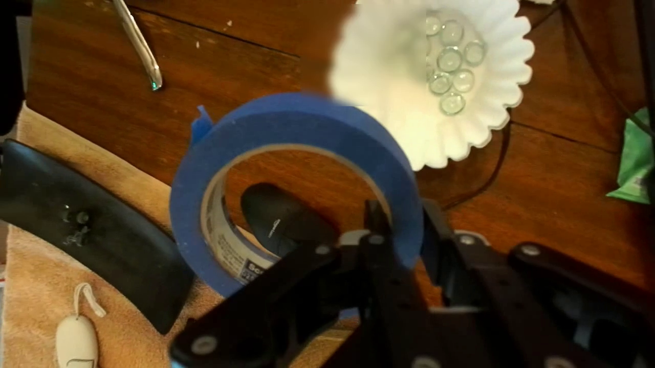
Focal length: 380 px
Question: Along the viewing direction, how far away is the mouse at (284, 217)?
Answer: About 36.7 centimeters

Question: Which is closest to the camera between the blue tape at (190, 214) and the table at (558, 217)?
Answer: The blue tape

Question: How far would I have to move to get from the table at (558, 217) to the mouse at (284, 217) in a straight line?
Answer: About 24.7 centimeters

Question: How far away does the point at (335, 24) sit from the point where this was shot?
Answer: About 34.0 centimeters

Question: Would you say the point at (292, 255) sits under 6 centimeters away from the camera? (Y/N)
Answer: N

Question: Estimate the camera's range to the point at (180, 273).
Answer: About 39.9 centimeters

